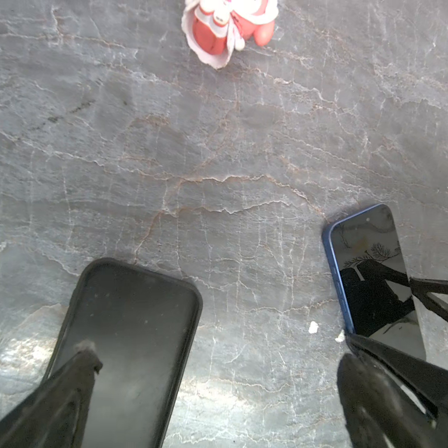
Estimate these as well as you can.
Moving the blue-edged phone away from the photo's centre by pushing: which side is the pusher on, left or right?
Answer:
Left.
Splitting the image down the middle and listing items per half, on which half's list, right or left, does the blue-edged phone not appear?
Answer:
Left.
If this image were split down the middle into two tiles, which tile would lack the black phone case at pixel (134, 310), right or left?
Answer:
Right.
